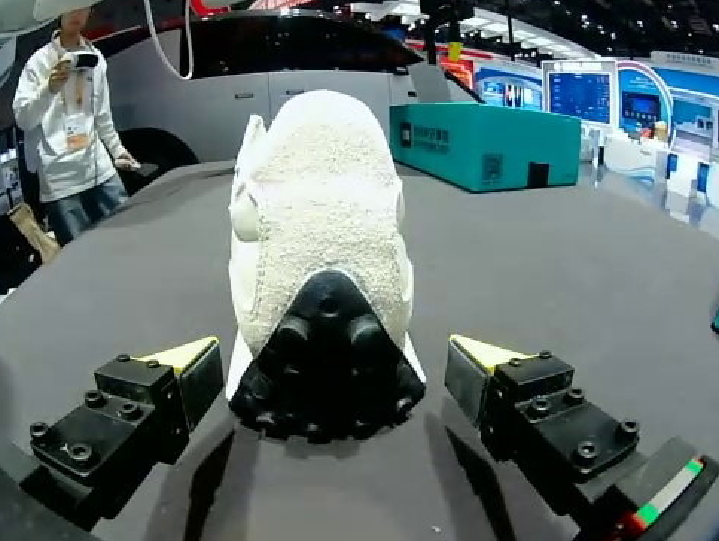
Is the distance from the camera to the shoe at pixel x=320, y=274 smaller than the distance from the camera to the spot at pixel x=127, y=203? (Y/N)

Y

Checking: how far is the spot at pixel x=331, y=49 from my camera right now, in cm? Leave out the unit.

214.0

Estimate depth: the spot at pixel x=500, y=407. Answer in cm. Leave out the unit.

7.5

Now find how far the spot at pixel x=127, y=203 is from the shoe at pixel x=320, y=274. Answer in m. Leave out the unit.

0.605

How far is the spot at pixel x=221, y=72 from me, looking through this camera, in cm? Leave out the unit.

197.3

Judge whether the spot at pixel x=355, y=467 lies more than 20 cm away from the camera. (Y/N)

N

